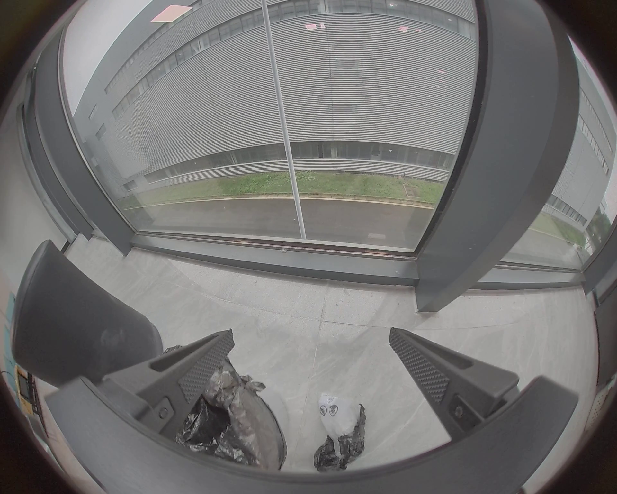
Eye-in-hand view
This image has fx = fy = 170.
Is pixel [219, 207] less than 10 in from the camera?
no

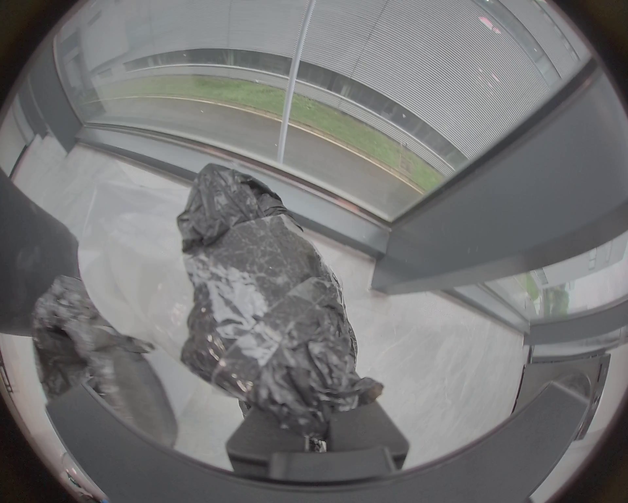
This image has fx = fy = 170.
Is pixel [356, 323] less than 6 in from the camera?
no

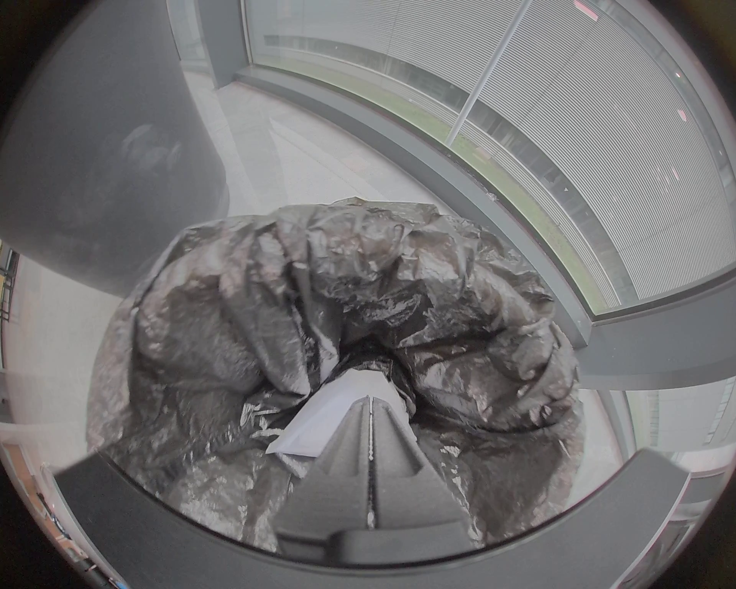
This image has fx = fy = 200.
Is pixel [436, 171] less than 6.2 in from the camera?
no

